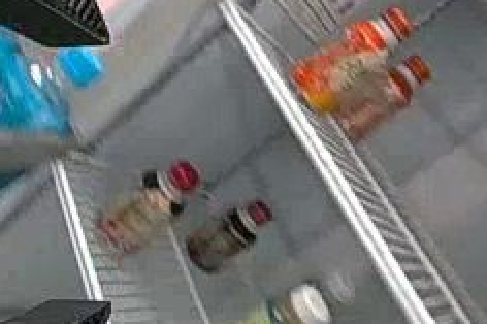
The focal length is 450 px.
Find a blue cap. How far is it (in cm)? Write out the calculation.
Pixel: (79, 62)
Endpoints: (66, 75), (93, 52)
Apparent size = √((93 − 66)² + (75 − 52)²) = 35 px
True size ≈ 3.9 cm
Distance = focal length × true size / apparent size = 450 × 3.9 / 35 = 50.1 cm
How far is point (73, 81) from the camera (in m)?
0.492
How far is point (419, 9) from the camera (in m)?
0.673
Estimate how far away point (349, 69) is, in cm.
45.3
